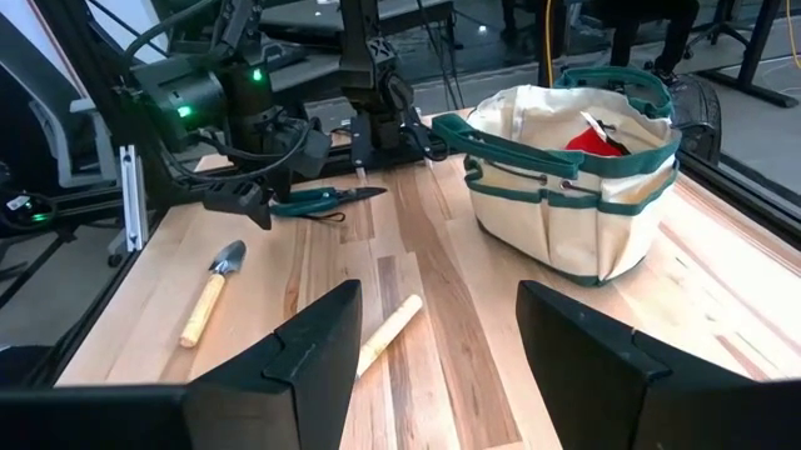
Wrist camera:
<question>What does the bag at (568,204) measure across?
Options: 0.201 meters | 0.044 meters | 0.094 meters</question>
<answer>0.201 meters</answer>
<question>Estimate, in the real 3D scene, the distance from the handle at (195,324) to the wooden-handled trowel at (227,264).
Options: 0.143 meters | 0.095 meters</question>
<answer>0.095 meters</answer>
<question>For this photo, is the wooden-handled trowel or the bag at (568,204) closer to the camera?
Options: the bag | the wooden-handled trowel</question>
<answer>the bag</answer>
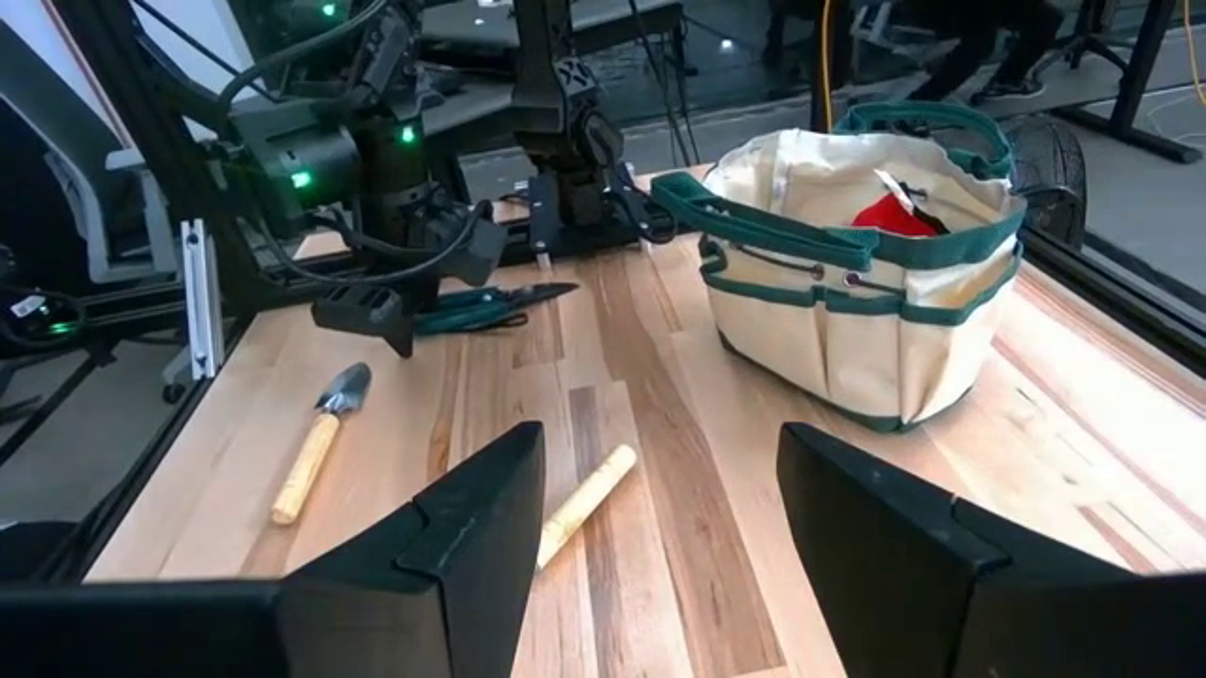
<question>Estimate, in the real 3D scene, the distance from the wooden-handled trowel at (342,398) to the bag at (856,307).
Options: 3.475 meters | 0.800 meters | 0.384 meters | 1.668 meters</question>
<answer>0.384 meters</answer>
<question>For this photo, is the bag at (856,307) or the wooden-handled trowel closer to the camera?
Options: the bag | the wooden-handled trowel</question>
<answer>the bag</answer>
